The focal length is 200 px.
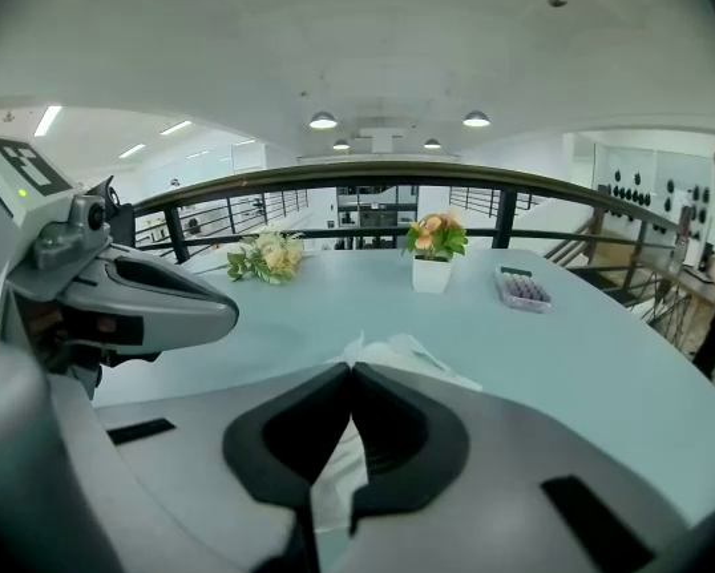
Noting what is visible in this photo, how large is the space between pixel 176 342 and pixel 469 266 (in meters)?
0.533

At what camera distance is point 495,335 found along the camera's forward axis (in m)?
0.252

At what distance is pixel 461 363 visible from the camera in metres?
0.219

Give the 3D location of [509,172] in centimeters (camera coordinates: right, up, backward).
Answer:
(53.7, 38.8, -53.7)

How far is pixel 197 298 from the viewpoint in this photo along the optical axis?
10.6 cm

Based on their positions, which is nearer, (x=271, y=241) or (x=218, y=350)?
(x=218, y=350)

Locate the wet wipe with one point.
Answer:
(332, 476)

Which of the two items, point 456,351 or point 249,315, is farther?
point 249,315

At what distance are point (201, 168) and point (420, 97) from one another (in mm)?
5724

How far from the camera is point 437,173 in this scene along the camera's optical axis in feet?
1.811

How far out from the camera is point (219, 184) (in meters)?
0.580

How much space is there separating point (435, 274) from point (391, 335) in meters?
0.141

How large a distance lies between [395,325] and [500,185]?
2.142 ft

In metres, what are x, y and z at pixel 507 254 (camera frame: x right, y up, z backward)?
(0.459, 0.090, -0.529)

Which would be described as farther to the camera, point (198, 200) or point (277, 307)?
point (198, 200)

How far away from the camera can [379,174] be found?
22.22 inches

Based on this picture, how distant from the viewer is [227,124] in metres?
2.536

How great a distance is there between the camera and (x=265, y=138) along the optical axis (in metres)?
3.636
